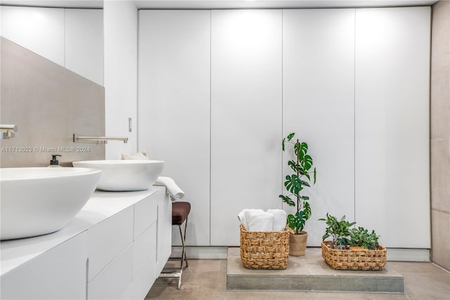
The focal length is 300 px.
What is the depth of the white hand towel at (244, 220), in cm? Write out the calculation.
Opposite edges: (261, 209), (246, 229)
True size ≈ 19.4 cm
Apparent size = √((261 - 246)² + (229 - 209)²) = 25 px
Depth = focal length × true size / apparent size = 300 × 19.4 / 25 = 232.8 cm
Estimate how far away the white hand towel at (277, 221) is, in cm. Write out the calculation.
Opposite edges: (276, 209), (276, 231)
True size ≈ 17.0 cm
Apparent size = 231 - 209 = 22 px
Depth = focal length × true size / apparent size = 300 × 17.0 / 22 = 231.8 cm
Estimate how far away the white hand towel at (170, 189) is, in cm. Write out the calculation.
Opposite edges: (158, 177), (182, 199)
True size ≈ 21.3 cm
Apparent size = √((182 - 158)² + (199 - 177)²) = 33 px
Depth = focal length × true size / apparent size = 300 × 21.3 / 33 = 193.6 cm
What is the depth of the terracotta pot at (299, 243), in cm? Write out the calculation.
Opposite edges: (301, 231), (301, 256)
True size ≈ 20.6 cm
Apparent size = 256 - 231 = 25 px
Depth = focal length × true size / apparent size = 300 × 20.6 / 25 = 247.2 cm
